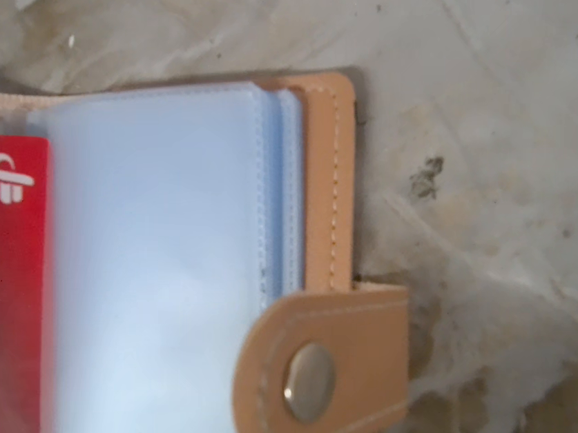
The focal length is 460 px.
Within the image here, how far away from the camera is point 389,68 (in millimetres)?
101

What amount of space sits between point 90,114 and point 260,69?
0.04 meters

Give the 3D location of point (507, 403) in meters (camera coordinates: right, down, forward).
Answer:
(0.043, 0.035, 0.088)

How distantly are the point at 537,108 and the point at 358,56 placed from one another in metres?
0.04

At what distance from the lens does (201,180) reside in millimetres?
99

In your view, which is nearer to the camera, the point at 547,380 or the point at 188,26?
the point at 547,380

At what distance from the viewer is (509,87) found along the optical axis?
0.09 meters

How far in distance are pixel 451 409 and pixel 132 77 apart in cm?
10.2

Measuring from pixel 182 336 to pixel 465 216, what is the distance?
6.3cm

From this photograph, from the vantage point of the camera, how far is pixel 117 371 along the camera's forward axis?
0.332 ft

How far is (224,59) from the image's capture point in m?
0.11

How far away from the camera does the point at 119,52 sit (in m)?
0.12

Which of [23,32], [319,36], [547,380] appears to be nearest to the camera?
[547,380]

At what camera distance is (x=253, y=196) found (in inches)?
3.79

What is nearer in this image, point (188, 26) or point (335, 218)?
point (335, 218)

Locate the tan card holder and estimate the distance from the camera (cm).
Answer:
[152,305], 10.0 cm

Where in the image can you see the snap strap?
(317,384)

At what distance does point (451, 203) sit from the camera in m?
0.10

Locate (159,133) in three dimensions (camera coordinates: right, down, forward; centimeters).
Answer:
(-2.8, -1.6, 10.2)
